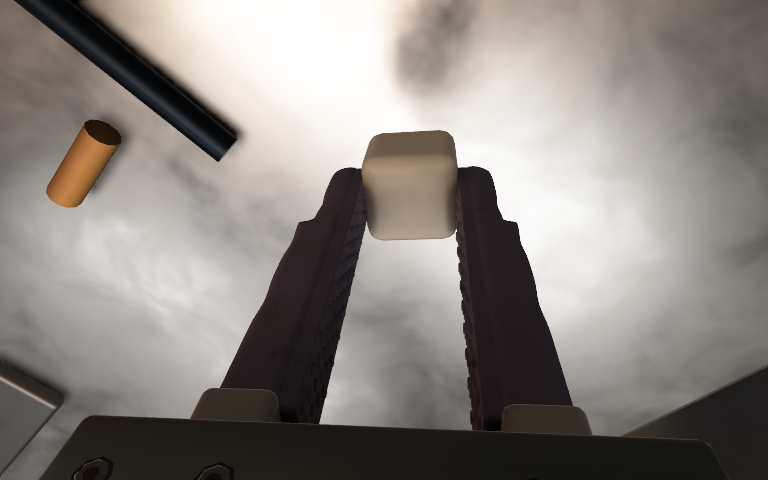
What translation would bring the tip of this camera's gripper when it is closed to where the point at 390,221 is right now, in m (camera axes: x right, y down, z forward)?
(-0.007, 0.011, -0.010)

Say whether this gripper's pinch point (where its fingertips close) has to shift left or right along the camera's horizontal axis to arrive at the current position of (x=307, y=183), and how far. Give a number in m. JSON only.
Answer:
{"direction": "left", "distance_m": 0.051}

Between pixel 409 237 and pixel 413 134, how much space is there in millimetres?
35

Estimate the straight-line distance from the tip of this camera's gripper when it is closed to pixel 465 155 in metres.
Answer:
0.09

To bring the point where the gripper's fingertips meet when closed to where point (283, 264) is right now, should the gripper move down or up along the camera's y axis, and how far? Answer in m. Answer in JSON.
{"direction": "down", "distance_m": 0.023}

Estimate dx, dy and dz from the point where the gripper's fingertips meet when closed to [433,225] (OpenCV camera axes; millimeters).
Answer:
(6, 12, -11)

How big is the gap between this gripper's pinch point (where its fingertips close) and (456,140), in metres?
0.09

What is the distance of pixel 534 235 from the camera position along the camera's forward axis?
27.0 cm

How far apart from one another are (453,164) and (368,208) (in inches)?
1.19

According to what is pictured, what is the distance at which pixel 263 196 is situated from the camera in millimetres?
271

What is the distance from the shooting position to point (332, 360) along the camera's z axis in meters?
0.10

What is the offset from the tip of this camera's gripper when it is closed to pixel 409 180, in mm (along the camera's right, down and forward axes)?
(-2, -1, -18)

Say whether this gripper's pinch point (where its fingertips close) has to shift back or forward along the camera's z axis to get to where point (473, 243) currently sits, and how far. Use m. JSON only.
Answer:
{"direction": "back", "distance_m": 0.047}

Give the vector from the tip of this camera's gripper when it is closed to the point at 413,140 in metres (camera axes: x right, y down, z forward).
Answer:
(0.000, -0.015, -0.008)

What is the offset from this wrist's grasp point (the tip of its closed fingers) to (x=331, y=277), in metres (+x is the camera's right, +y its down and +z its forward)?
(-0.021, 0.025, -0.057)

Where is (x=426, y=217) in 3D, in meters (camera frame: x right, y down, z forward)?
(0.013, -0.007, 0.155)

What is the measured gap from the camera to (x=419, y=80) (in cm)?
23.2

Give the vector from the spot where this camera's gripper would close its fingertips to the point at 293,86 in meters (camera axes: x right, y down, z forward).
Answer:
(-0.053, -0.058, 0.071)

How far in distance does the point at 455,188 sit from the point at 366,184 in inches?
1.09

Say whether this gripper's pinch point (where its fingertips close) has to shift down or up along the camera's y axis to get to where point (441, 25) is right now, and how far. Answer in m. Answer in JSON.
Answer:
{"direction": "up", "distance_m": 0.079}
